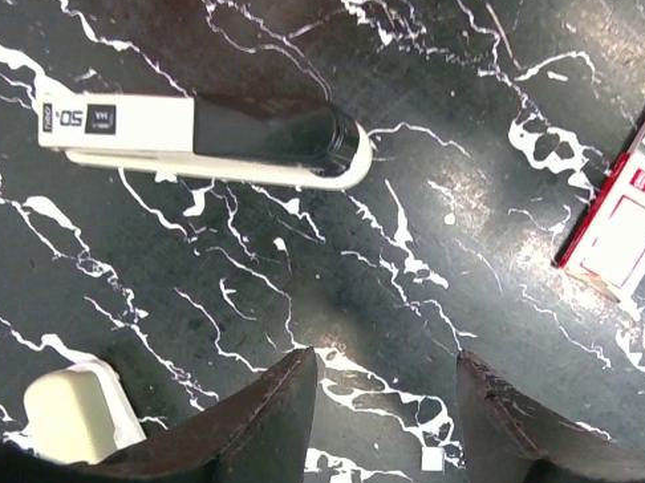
Centering the tool tip on the small staple box @ (635, 215) calls for a sideways translation of 0.126 m to the right.
Centering the tool tip on the stapler @ (205, 136) calls for a sideways translation of 0.076 m to the left.
The fingertips would draw even with the small staple box @ (635, 215) after a forward move of 0.120 m.
The stapler @ (205, 136) lies at roughly 0.215 m from the camera.
